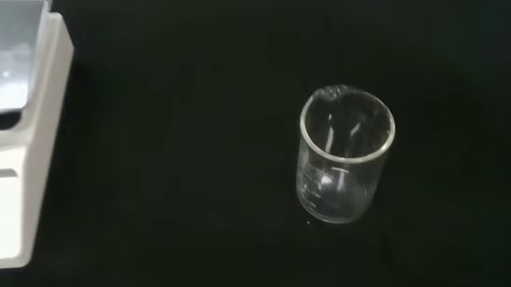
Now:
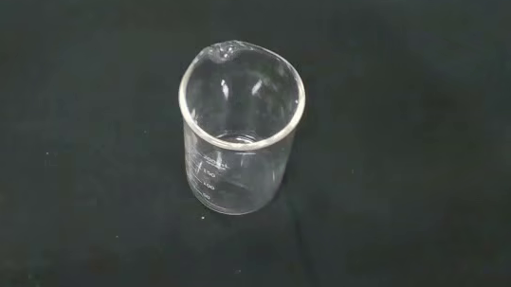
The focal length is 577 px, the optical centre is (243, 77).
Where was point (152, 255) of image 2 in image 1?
[269, 246]
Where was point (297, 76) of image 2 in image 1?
[389, 113]
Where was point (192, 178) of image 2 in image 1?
[302, 189]
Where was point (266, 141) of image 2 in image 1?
[364, 158]
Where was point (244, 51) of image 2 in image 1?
[348, 93]
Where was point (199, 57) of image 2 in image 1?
[314, 96]
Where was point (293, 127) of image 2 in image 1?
[385, 150]
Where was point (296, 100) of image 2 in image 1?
[387, 131]
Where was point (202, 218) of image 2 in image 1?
[308, 223]
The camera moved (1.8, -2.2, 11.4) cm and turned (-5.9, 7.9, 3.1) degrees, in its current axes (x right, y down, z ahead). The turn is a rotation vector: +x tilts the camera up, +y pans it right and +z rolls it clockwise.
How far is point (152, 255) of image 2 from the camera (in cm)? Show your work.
In image 1: (269, 246)
Lens distortion: small
Without the rotation = (269, 246) rotated by (5.9, -7.9, -3.1) degrees = (197, 184)
Disparity in y = 184 − 255 = -71 px
Pixels from centre = 184 − 77 = 107 px
Depth = (focal length × move down − pixels from centre × move ahead) / disparity = (577 × (-2.2) − 107 × 11.4) / (-71) = (-1269.4 − 1219.8) / (-71) = -2489.2 / (-71) = 35.1 cm
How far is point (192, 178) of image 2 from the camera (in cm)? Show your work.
In image 1: (302, 189)
Lens distortion: small
Without the rotation = (302, 189) rotated by (5.9, -7.9, -3.1) degrees = (226, 127)
Disparity in y = 127 − 178 = -51 px
Pixels from centre = 127 − 77 = 50 px
Depth = (focal length × move down − pixels from centre × move ahead) / disparity = (577 × (-2.2) − 50 × 11.4) / (-51) = (-1269.4 − 570) / (-51) = -1839.4 / (-51) = 36.1 cm
